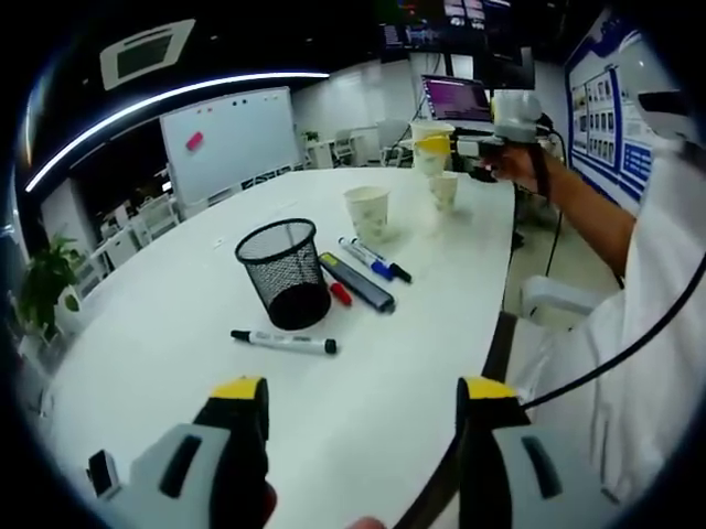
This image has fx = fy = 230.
**Question:** Does the spot at pixel (488, 285) sit beyond the 10 cm mark from the camera? Yes or no?
**Answer:** yes

**Question:** Please tell me the depth of the spot at pixel (287, 105) as seen from the camera. Measure in centimeters. Digits only.
**Answer:** 123.8

**Question:** Estimate depth: the spot at pixel (513, 308). Measure in centimeters. Digits only.
**Answer:** 112.2

**Question:** distance from camera to the spot at pixel (535, 260)? Measure in centimeters. Digits only.
**Answer:** 141.0

**Question:** The spot at pixel (420, 192) is how far from the camera? Measure in centimeters. Digits only.
**Answer:** 59.0

**Question:** Is it the case that the spot at pixel (223, 172) lies farther from the camera than the spot at pixel (473, 225)? Yes or no?
**Answer:** yes

